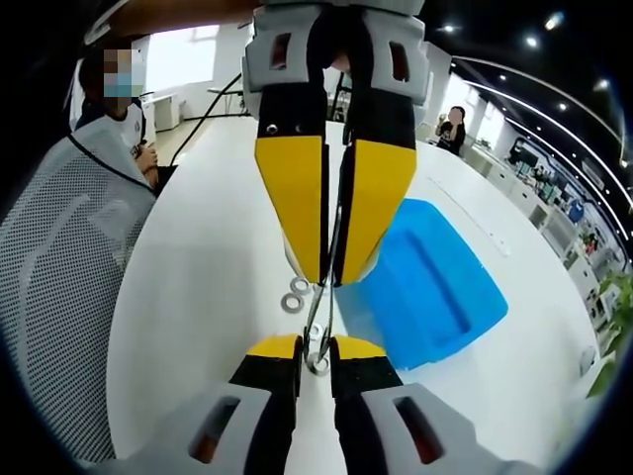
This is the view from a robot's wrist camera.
* **distance from camera to pixel 148,197 (cm):** 22.2
* **which nearer pixel 316,379 or pixel 176,289:** pixel 316,379
* **deeper object, pixel 385,204 vs pixel 317,319:** pixel 317,319
